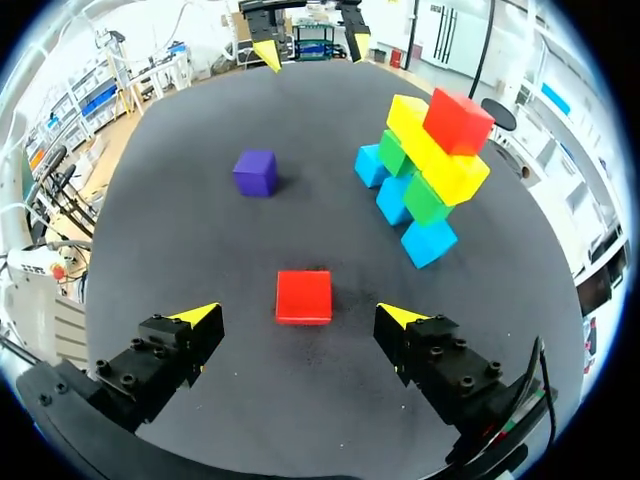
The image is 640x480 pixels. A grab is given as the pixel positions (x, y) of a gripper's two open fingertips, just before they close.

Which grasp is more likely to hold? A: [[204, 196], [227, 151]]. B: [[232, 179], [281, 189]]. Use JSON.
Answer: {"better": "B", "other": "misses"}

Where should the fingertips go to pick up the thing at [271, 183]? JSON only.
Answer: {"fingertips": [[230, 211], [284, 155]]}

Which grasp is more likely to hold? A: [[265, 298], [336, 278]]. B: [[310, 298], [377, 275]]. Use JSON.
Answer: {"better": "A", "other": "finger_hits_object"}

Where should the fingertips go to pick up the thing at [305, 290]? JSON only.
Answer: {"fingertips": [[264, 303], [344, 303]]}

